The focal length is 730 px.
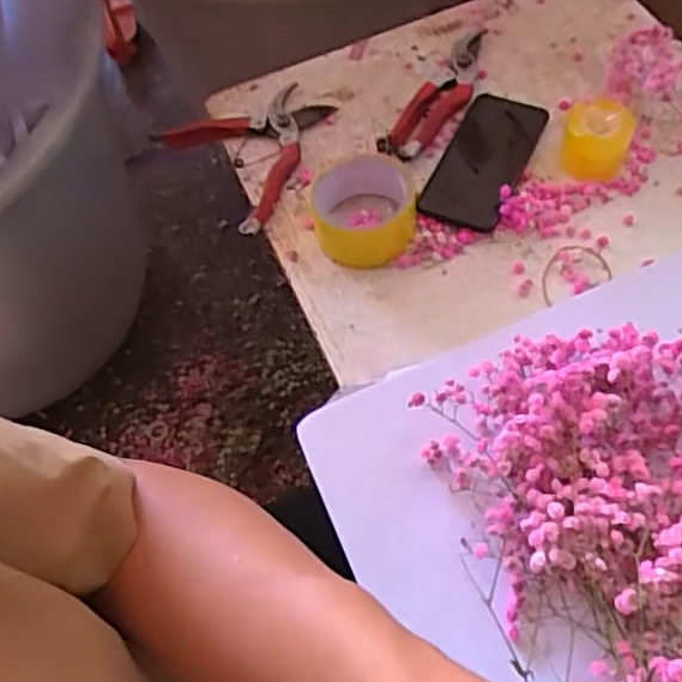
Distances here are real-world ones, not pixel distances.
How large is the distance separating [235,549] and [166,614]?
4.8 centimetres

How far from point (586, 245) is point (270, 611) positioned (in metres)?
0.452

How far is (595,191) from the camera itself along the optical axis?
661mm

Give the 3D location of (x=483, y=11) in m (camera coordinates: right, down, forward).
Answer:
(0.160, -0.370, 0.815)

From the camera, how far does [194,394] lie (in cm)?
130.7

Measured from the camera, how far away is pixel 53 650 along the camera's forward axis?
0.288 m

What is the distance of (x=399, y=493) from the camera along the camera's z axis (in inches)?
21.73

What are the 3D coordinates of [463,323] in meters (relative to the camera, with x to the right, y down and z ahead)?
(0.101, -0.015, 0.600)

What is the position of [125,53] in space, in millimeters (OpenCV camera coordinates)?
(-554, -739, 1897)

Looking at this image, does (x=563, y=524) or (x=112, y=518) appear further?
(x=563, y=524)

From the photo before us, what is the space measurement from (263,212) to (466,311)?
222 mm

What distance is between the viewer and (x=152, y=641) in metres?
0.358

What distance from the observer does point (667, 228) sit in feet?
2.091

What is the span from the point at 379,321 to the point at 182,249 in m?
0.996

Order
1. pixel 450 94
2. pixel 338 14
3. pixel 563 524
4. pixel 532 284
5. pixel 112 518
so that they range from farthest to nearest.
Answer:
1. pixel 338 14
2. pixel 450 94
3. pixel 532 284
4. pixel 563 524
5. pixel 112 518

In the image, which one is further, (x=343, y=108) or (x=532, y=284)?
(x=343, y=108)

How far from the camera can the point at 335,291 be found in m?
0.643

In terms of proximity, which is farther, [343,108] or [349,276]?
[343,108]

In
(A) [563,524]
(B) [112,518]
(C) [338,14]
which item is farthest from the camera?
(C) [338,14]

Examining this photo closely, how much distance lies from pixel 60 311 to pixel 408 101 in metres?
0.873

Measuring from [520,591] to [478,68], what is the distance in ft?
1.711

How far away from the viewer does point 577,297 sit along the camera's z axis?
0.602 m

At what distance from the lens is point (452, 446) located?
0.537 m
